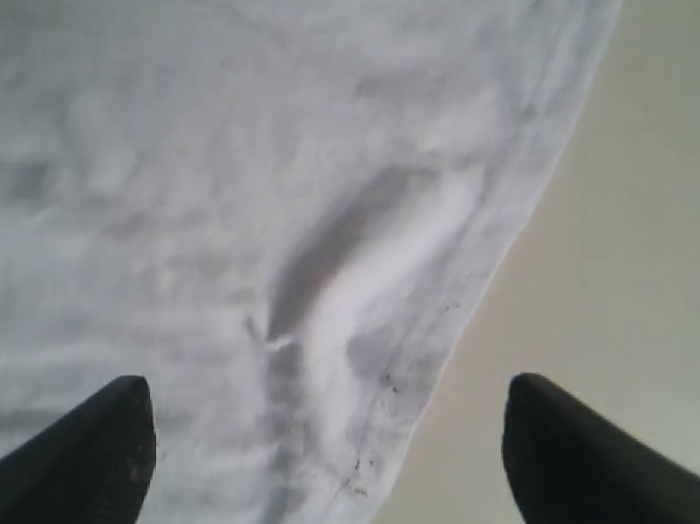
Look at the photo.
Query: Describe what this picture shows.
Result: A pale grey-white piece of creased cloth lies on a plain beige surface, with two dark, blurry gripper fingers reaching in from the bottom.
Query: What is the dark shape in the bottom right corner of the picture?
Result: It is one of the gripper's fingers, dark and out of focus.
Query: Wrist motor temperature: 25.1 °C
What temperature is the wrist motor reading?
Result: The wrist motor reads 25.1 °C.
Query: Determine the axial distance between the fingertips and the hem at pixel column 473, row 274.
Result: 11.4 cm
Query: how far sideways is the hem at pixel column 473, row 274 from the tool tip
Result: right by 6.0 cm
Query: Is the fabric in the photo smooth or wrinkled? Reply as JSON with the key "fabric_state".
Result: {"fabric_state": "wrinkled"}
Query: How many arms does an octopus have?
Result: Eight arms
